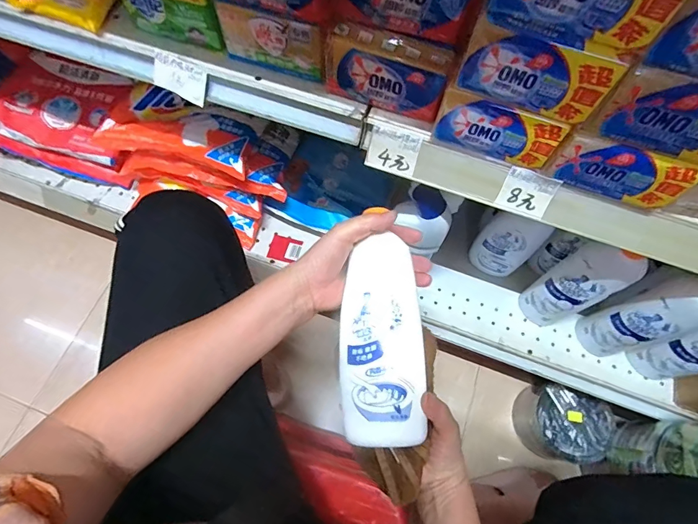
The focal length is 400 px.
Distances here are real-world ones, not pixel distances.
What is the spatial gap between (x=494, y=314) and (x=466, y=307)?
0.047 metres

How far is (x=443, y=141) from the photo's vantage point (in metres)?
0.393

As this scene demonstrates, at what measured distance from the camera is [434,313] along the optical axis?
2.189 feet

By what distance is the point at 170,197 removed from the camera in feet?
1.443

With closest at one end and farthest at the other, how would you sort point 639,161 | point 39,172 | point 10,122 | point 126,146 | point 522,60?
point 522,60
point 639,161
point 126,146
point 10,122
point 39,172

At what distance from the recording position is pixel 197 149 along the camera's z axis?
598 millimetres

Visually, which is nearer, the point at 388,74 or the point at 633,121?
the point at 633,121

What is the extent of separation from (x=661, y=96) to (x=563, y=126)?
6.5 cm

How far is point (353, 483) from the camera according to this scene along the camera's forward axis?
0.508 meters

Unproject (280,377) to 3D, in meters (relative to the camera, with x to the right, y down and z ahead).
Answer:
(-0.137, 0.230, 0.791)

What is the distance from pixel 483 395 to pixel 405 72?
0.637 meters

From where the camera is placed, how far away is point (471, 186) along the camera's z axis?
42.2 centimetres

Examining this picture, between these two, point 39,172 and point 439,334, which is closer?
point 439,334

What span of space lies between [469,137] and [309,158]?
36.8 cm

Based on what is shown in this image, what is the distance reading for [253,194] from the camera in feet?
2.204

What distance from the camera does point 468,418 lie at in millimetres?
768

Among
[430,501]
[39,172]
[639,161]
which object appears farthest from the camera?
[39,172]

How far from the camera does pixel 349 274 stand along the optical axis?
15.74 inches

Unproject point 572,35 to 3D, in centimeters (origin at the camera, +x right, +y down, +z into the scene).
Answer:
(15.3, -15.4, 27.1)

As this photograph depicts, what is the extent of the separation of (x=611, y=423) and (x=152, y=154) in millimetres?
898

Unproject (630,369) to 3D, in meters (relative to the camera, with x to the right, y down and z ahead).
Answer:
(0.453, 0.173, 0.641)

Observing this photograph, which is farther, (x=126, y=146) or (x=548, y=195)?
(x=126, y=146)

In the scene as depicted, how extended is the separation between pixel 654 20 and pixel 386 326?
0.292 meters
